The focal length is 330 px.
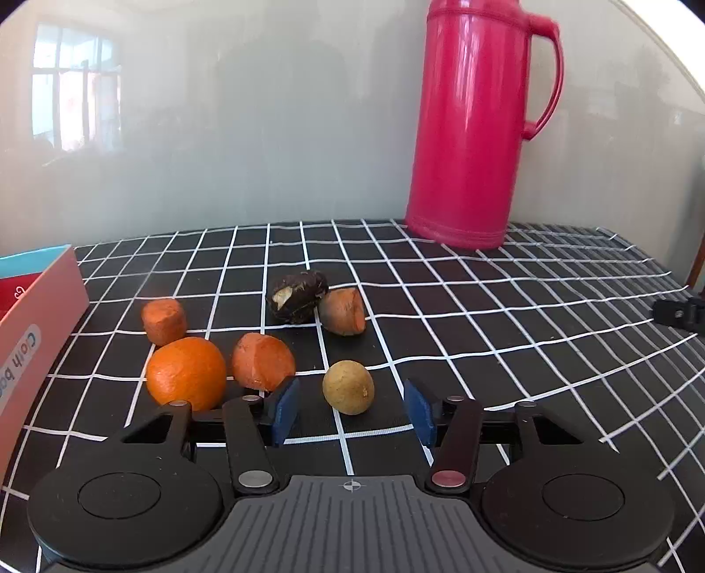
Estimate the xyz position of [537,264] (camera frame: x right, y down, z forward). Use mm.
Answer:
(218, -46, 343)

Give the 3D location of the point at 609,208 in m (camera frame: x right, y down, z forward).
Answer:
(0.550, -0.204, 0.525)

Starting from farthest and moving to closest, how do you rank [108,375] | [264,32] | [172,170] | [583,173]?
1. [583,173]
2. [172,170]
3. [264,32]
4. [108,375]

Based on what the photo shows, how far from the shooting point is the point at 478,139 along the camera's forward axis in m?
0.304

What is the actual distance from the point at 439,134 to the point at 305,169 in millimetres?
174

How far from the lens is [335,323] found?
20.7 centimetres

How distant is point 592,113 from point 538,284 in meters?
0.427

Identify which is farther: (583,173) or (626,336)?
(583,173)

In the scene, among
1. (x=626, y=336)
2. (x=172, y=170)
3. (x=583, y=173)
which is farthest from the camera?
(x=583, y=173)

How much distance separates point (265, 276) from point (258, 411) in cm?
19.8

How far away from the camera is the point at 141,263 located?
0.290 meters

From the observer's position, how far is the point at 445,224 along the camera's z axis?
35.8cm

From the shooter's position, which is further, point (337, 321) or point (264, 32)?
point (264, 32)

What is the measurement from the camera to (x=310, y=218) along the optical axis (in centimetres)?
43.1

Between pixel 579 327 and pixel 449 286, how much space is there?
5.03 inches

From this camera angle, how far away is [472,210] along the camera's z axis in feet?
1.126

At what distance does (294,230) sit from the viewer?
1.216 ft

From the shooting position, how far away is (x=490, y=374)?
0.635 ft

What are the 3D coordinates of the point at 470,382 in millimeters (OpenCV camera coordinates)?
(71, 48, 187)

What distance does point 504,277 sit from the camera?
0.308m

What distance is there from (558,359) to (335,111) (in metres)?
0.365
